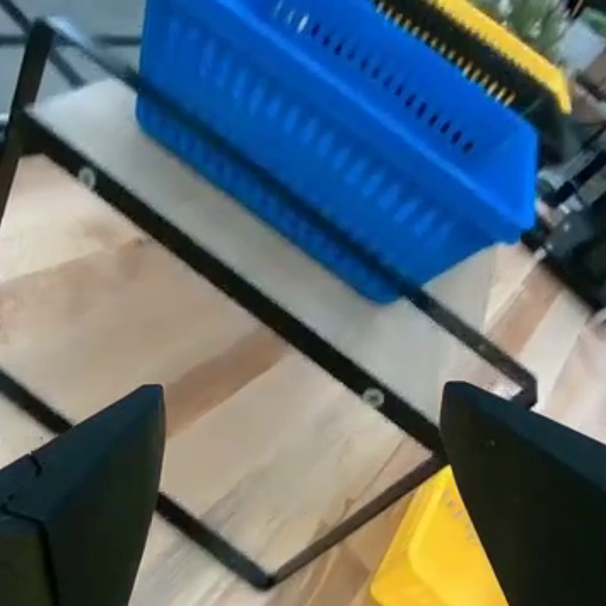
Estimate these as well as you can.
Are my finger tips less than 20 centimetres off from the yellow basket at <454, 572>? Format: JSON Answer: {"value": false}
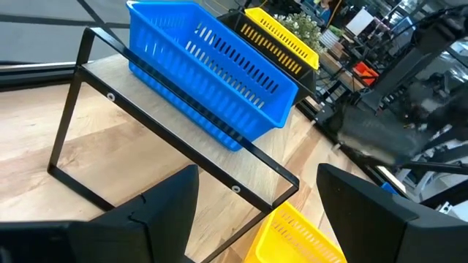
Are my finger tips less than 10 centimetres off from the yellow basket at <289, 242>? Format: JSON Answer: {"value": false}
